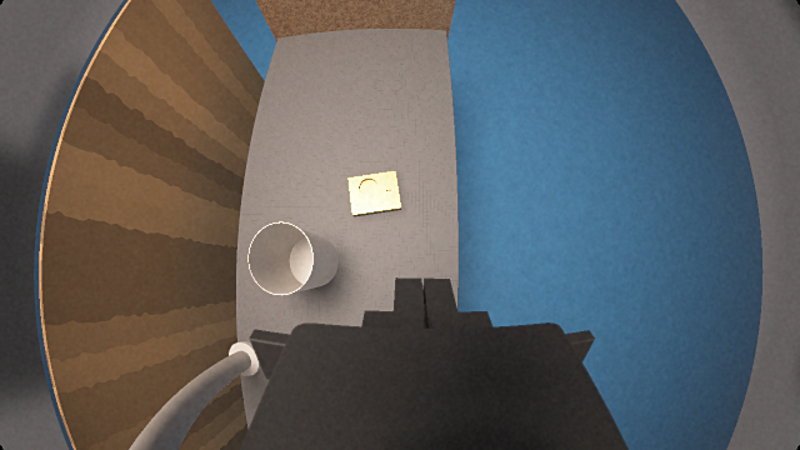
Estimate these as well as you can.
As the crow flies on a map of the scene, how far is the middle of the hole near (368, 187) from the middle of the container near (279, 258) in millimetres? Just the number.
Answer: 209
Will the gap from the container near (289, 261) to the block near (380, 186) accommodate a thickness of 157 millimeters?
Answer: No.
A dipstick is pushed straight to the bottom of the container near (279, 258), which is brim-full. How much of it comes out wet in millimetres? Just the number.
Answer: 191
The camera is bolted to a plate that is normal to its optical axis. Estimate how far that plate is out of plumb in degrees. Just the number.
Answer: 82
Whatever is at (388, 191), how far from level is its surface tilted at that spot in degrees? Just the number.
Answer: 0
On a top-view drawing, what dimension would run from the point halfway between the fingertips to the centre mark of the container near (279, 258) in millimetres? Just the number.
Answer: 209
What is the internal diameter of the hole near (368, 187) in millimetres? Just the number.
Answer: 43
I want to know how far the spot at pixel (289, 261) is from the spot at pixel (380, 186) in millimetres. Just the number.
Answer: 273
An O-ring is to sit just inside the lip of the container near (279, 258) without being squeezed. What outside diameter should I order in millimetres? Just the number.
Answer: 119
